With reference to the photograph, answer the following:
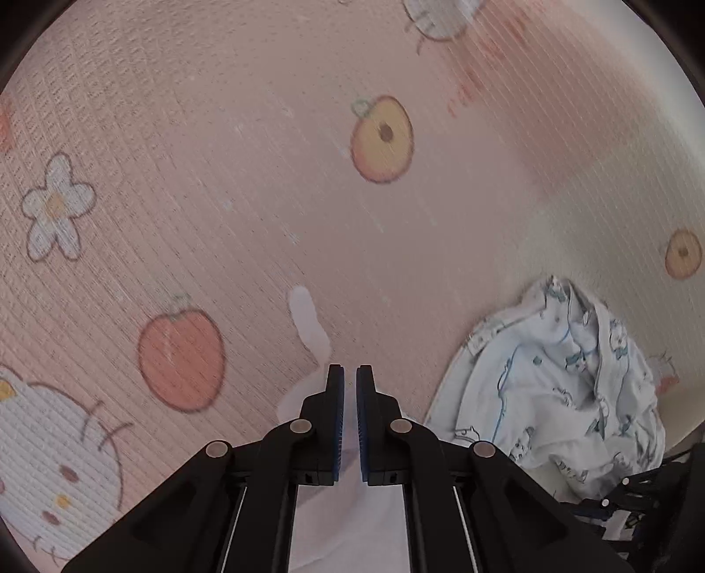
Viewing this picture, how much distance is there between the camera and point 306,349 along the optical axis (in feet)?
0.482

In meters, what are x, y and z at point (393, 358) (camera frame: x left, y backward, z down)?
(-0.027, -0.162, 0.037)

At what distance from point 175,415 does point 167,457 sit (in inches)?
1.23

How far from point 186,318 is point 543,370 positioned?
0.238m

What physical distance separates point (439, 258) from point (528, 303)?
0.080 meters

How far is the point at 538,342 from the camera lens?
16.3cm

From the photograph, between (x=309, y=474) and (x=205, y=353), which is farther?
(x=205, y=353)

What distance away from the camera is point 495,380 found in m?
0.152

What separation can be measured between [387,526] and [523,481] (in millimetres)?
128

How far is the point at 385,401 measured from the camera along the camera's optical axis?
88mm

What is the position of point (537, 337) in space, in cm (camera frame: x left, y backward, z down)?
(-13.7, -16.3, 2.9)

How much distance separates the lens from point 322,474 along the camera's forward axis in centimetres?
6.1

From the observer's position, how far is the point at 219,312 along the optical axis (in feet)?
0.418

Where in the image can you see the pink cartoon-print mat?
(265,176)

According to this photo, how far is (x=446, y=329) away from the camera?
0.558 ft

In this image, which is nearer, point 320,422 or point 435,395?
point 320,422

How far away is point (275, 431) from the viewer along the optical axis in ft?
0.230
